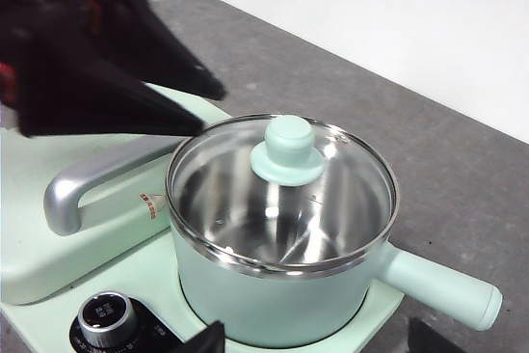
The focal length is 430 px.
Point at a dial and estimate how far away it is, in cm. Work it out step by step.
Pixel: (108, 320)
Endpoints: (97, 294), (118, 345)
Apparent size = √((118 - 97)² + (345 - 294)²) = 55 px
True size ≈ 3.7 cm
Distance = focal length · true size / apparent size = 430 · 3.7 / 55 = 28.9 cm
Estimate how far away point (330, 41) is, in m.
0.794
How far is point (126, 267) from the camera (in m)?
0.337
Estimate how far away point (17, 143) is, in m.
0.373
